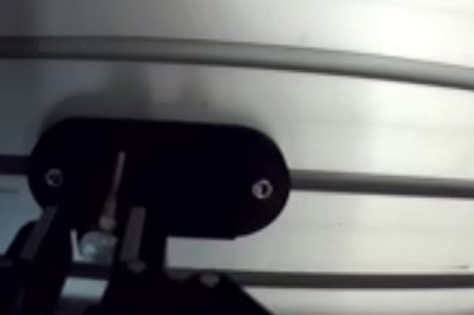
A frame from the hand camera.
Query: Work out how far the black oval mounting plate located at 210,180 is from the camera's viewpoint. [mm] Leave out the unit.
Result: 209
